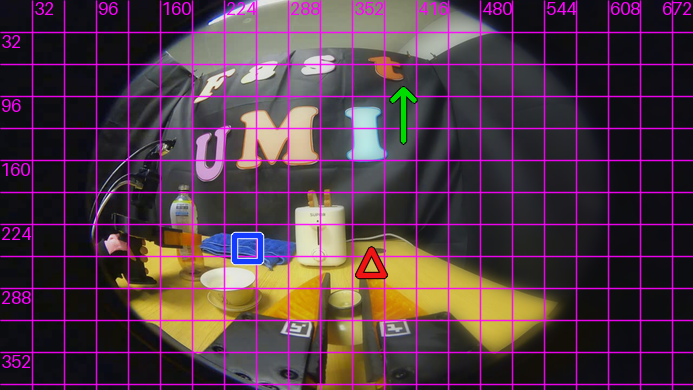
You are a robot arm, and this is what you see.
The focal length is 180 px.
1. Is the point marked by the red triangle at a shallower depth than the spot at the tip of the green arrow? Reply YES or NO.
YES.
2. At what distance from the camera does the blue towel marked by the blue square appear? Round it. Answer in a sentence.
The depth is 0.44 m.
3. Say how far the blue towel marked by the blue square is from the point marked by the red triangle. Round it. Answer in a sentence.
The distance is about 0.37 m.
